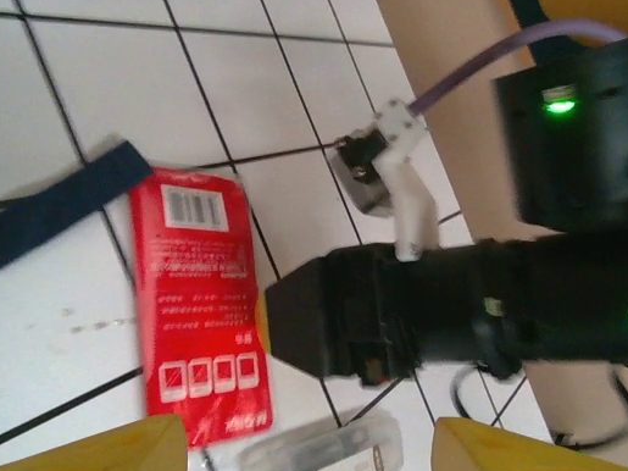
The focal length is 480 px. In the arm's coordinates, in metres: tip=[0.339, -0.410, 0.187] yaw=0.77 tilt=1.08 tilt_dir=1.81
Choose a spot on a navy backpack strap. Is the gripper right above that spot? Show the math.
Navy backpack strap: pixel (22, 225)
Going straight down, the gripper lands at: (37, 453)
Gap right in the picture: about -0.028 m
Gap up in the picture: about 0.100 m
Picture right, in the arm's axes = (cos(yaw), sin(yaw)) = (cos(0.77), sin(0.77)) = (0.718, 0.696)
Picture up, in the arm's axes = (-sin(yaw), cos(yaw)) = (-0.696, 0.718)
Move = gap right * picture right + gap up * picture up = -0.028 * (0.718, 0.696) + 0.100 * (-0.696, 0.718) = (-0.090, 0.052) m
Target = tip + move = (0.339, -0.410) + (-0.090, 0.052) = (0.249, -0.358) m
Distance to move = sqrt((-0.090)^2 + 0.052^2) = 0.104 m
Lined up (within 0.02 m)? 0.104 >= 0.02, so no
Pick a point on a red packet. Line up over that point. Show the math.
Red packet: pixel (199, 292)
Going straight down, the gripper lands at: (37, 453)
Gap right in the picture: about 0.067 m
Gap up in the picture: about 0.087 m
Picture right, in the arm's axes = (cos(yaw), sin(yaw)) = (cos(0.77), sin(0.77)) = (0.718, 0.696)
Picture up, in the arm's axes = (-sin(yaw), cos(yaw)) = (-0.696, 0.718)
Move = gap right * picture right + gap up * picture up = 0.067 * (0.718, 0.696) + 0.087 * (-0.696, 0.718) = (-0.012, 0.109) m
Target = tip + move = (0.339, -0.410) + (-0.012, 0.109) = (0.327, -0.301) m
Distance to move = sqrt((-0.012)^2 + 0.109^2) = 0.110 m
Lined up already (within 0.02 m)? 0.110 >= 0.02, so no
